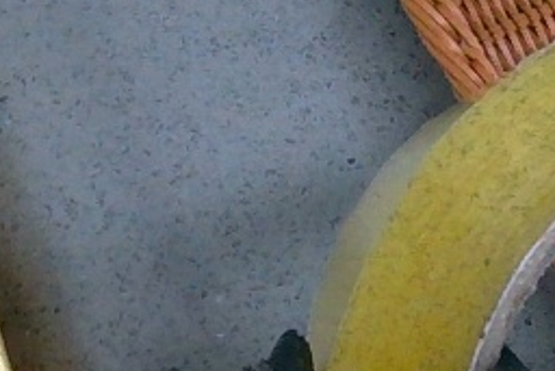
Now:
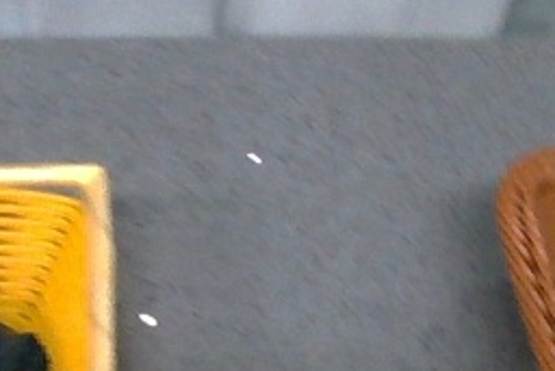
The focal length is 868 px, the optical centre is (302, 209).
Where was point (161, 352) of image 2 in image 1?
[30, 151]
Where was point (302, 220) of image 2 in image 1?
out of view
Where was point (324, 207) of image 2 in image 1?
out of view
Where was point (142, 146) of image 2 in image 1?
out of view
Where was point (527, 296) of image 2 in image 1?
out of view
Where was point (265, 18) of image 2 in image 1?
out of view
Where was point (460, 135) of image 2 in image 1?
out of view
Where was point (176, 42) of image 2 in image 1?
out of view
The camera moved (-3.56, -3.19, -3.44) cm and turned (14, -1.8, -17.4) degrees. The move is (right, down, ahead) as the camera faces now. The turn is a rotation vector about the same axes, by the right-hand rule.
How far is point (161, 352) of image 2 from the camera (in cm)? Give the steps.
Same point in image 1: (30, 151)
Lens distortion: small
Corrected for the turn = (30, 151) rotated by (-14, 1.8, 17.4) degrees = (56, 286)
Shift in x = 56 - 161 = -105 px
Pixels from centre = 56 - 302 = -246 px
Depth = (focal length * move right - pixels from centre * move ahead) / shift = (868 * (-3.56) - (-246) * (-3.44)) / (-105) = (-3090.08 - 846.24) / (-105) = -3936.32 / (-105) = 37.5 cm
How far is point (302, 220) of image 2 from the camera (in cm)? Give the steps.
Same point in image 1: out of view, so can't triangulate
Depth by eye ~ 42.1 cm
